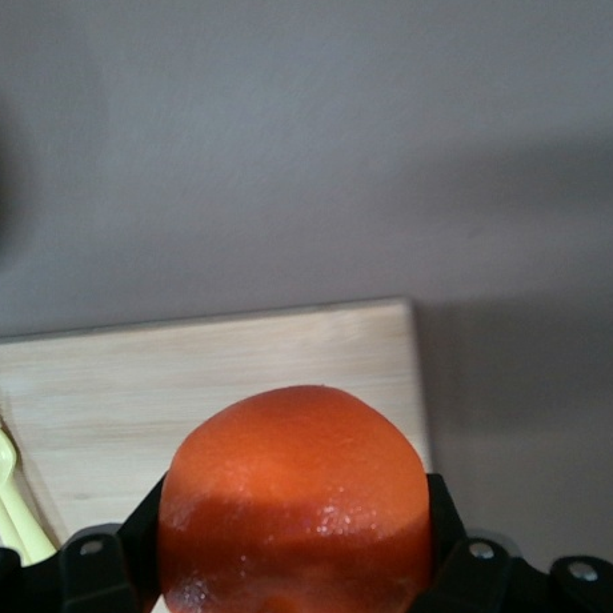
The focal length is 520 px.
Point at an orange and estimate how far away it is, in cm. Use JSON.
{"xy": [295, 520], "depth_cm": 11.3}
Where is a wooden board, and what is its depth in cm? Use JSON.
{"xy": [96, 407], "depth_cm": 31.0}
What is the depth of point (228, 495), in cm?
11.7
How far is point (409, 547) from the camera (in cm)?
11.9
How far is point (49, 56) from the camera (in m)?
0.26
